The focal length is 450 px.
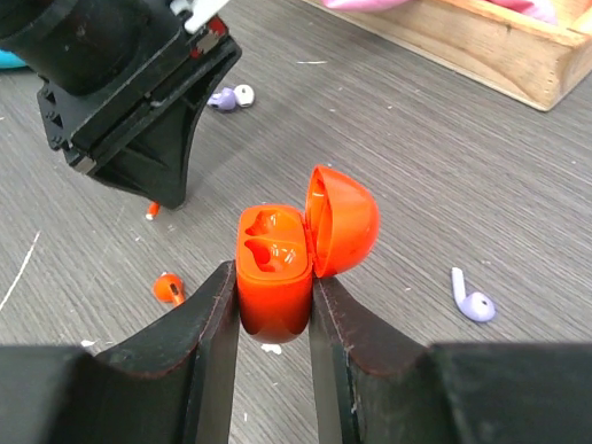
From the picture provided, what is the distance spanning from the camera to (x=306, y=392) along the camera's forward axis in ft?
0.749

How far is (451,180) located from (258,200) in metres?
0.126

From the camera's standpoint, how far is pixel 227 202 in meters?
0.300

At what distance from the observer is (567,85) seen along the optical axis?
0.311m

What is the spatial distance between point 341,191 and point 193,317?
1.98 inches

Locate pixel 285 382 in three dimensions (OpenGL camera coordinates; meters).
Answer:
(-0.006, -0.082, -0.231)

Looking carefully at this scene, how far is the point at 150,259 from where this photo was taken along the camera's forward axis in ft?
0.919

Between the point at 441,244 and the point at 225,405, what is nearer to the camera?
the point at 225,405

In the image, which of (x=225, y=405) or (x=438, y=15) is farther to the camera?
(x=438, y=15)

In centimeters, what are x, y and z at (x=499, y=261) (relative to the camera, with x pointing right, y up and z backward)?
(11.6, -2.2, -25.9)

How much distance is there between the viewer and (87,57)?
0.183 metres

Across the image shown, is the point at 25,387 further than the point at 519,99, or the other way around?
the point at 519,99

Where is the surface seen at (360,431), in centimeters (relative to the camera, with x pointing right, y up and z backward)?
(0.8, -2.7, -5.9)

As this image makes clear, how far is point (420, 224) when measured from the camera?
27.7 centimetres

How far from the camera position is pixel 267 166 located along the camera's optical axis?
0.314 m

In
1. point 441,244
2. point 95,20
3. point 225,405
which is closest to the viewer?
point 225,405

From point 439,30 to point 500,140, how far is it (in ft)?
0.316

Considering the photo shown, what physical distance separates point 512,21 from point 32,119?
0.370 m

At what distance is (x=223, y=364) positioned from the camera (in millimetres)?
103

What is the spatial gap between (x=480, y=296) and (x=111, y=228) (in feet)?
0.751

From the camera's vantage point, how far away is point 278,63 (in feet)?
1.238

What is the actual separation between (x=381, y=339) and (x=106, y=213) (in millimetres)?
265

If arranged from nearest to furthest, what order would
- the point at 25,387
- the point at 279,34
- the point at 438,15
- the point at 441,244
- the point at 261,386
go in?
the point at 25,387 < the point at 261,386 < the point at 441,244 < the point at 438,15 < the point at 279,34
